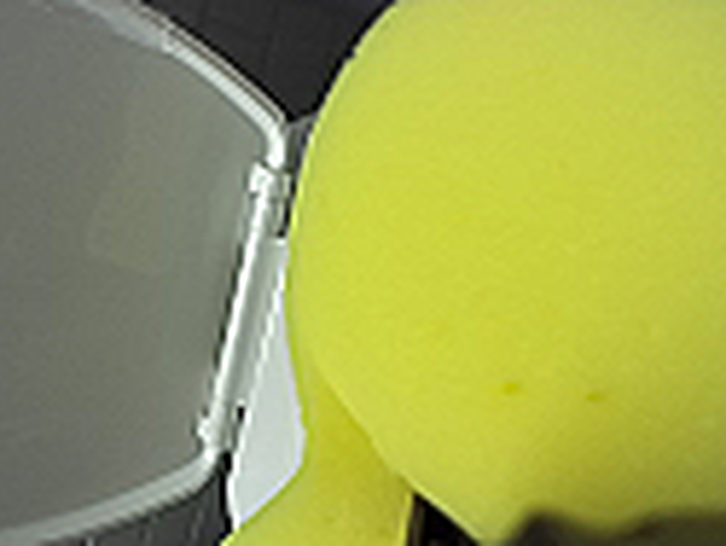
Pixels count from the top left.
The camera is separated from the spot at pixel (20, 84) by 28.8 cm.
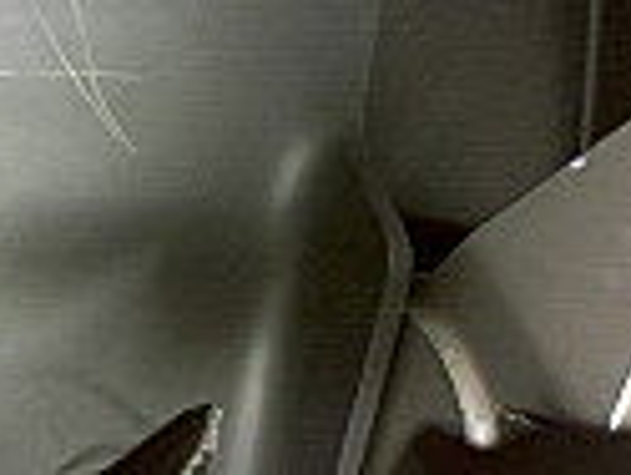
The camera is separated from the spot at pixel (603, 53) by 29.3 cm.
